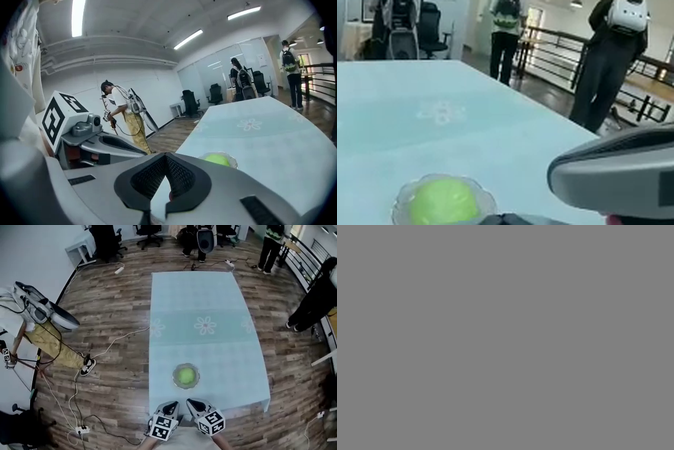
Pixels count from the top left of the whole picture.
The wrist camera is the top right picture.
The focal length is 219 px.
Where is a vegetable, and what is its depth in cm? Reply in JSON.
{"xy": [444, 203], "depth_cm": 28.6}
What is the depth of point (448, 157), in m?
0.463
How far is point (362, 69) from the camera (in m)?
0.843
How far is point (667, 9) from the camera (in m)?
3.529
